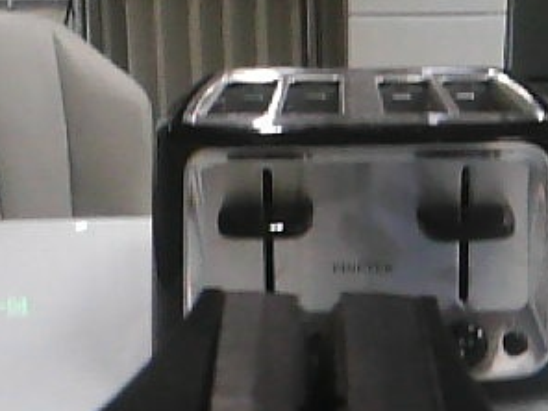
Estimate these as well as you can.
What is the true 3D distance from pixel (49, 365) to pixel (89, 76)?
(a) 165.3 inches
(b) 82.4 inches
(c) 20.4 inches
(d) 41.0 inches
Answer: (d) 41.0 inches
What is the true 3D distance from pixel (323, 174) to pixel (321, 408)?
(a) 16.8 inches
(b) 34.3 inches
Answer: (a) 16.8 inches
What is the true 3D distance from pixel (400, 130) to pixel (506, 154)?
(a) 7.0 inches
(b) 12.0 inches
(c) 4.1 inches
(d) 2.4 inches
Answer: (d) 2.4 inches
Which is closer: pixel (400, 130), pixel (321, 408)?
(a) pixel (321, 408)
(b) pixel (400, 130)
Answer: (a) pixel (321, 408)
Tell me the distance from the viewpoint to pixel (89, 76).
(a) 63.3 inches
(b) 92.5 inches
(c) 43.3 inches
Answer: (a) 63.3 inches
